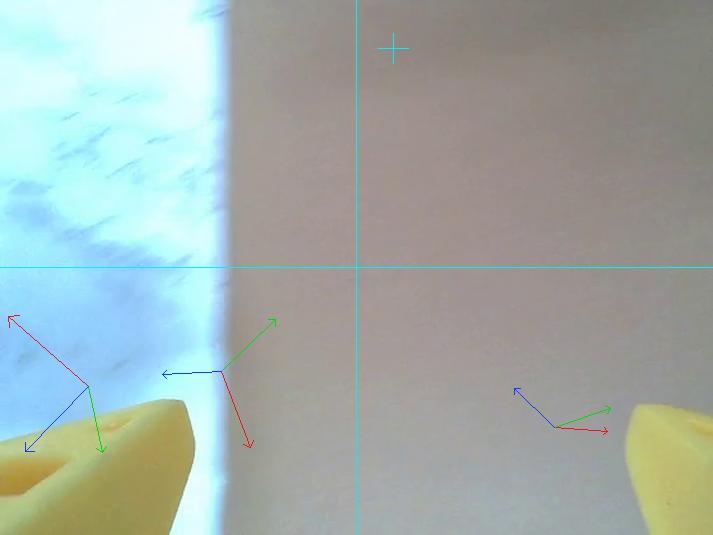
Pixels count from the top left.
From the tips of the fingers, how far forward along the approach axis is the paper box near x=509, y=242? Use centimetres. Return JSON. {"estimate_cm": 11}
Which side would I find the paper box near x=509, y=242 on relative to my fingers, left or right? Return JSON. {"estimate": "right"}
